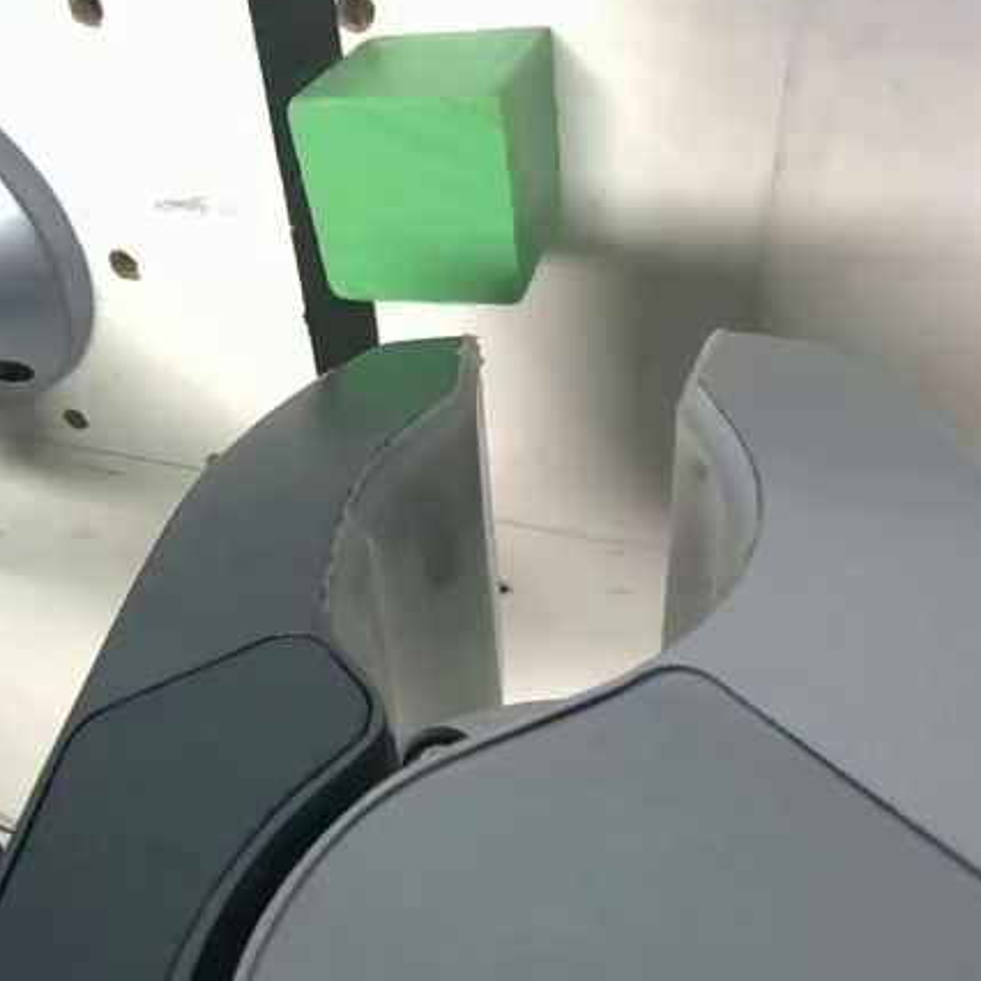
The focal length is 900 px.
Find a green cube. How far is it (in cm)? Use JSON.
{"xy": [427, 134], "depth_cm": 15.4}
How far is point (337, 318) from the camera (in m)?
0.235
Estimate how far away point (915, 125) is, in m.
0.169
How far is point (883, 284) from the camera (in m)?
0.190
